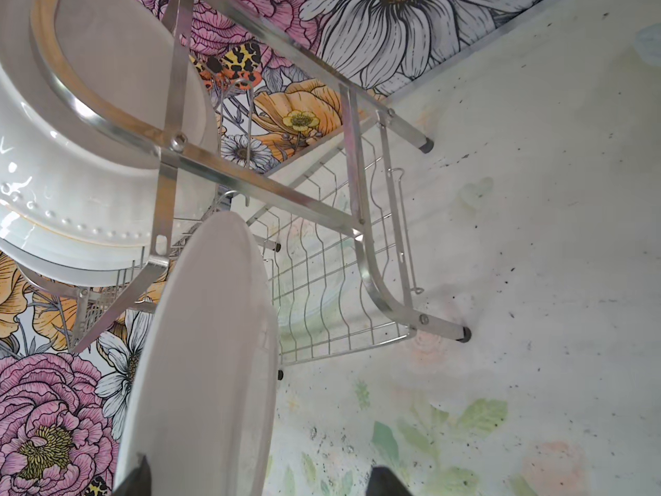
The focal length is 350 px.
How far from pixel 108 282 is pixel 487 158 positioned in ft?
1.335

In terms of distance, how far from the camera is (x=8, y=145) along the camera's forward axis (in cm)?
16.2

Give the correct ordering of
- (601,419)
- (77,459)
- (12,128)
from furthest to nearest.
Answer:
(77,459)
(601,419)
(12,128)

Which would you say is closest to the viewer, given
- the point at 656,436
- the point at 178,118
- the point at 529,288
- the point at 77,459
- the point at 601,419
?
the point at 178,118

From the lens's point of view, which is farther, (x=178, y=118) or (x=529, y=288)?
(x=529, y=288)

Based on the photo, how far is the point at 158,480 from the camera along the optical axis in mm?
86

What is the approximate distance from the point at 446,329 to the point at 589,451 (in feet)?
0.430

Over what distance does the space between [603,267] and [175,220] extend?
1.141ft

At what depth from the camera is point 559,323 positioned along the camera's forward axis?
0.348 metres

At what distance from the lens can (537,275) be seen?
37.1cm

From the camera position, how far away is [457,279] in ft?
1.382

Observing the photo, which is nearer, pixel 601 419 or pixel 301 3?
pixel 601 419

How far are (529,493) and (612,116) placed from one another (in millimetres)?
312

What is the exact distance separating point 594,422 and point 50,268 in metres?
0.437

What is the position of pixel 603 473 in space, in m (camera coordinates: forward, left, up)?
(0.299, -0.203, -0.162)

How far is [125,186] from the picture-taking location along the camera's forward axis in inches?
7.89

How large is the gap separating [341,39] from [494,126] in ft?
0.725

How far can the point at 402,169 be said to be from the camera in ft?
1.663

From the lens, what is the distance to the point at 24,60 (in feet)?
0.556

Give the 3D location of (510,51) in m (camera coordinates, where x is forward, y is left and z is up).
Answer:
(0.460, -0.188, 0.198)

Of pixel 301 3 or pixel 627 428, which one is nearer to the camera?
pixel 627 428

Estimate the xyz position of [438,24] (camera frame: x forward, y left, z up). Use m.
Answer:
(0.492, -0.122, 0.251)

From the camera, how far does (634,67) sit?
375mm
